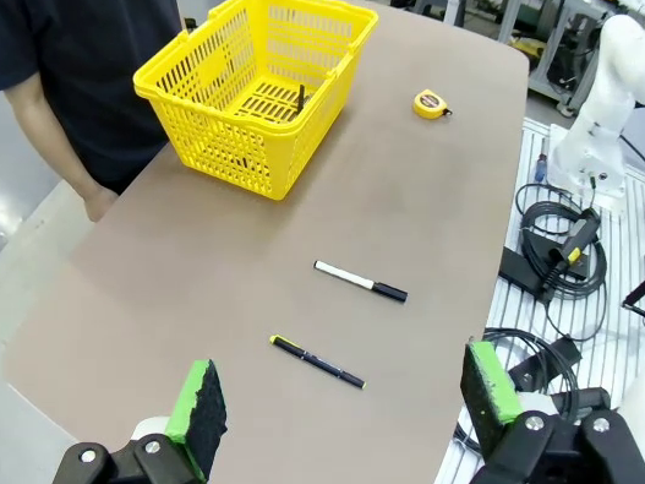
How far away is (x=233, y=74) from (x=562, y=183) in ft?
2.52

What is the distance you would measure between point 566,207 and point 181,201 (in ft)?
2.64

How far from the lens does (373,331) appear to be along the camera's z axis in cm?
57.8

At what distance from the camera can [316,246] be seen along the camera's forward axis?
0.64 m

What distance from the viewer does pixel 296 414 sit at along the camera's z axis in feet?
1.68

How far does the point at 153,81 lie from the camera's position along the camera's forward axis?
57.6cm

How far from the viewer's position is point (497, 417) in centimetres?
10.2

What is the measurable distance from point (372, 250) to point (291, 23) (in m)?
0.44

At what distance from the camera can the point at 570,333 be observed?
74.4 centimetres

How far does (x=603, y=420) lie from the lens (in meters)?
0.09

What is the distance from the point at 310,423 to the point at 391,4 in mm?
2881

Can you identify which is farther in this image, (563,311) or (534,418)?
(563,311)

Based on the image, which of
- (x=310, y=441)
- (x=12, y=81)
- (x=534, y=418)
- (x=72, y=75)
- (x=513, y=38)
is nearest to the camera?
(x=534, y=418)

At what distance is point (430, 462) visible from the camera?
1.594ft

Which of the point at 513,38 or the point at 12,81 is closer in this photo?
the point at 12,81

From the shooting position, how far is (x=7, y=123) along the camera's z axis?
2.06 m

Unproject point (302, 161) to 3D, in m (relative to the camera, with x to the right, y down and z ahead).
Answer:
(-0.030, -0.124, 0.673)

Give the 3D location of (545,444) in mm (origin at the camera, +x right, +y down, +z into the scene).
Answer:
(51, 47, 85)

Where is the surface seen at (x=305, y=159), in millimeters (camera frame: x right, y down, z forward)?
(-27, -130, 692)

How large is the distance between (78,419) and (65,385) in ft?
0.17

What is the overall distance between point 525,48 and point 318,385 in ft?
8.31

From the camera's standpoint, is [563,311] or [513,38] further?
[513,38]

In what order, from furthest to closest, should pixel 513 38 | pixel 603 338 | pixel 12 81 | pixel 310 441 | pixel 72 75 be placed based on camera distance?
pixel 513 38 → pixel 603 338 → pixel 72 75 → pixel 12 81 → pixel 310 441
